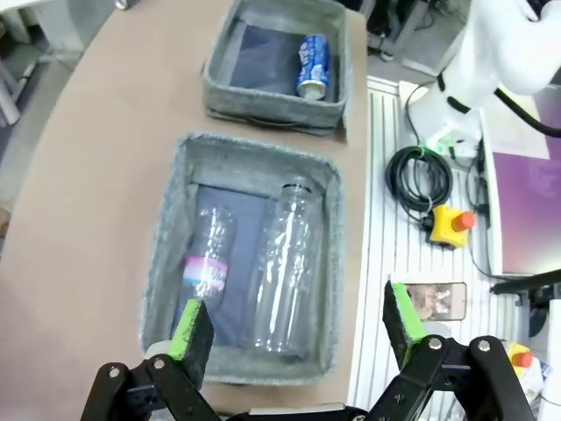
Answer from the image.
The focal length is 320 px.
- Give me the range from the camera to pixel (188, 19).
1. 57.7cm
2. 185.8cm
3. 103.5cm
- 1.
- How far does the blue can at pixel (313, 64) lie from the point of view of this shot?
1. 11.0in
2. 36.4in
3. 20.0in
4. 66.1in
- 3.
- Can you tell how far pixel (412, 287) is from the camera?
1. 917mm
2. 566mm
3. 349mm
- 2.
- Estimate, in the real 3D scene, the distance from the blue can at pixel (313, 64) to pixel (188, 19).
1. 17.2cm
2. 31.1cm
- 2.
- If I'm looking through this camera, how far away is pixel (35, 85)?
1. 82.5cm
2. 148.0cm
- 2.
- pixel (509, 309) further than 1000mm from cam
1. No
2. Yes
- 1.
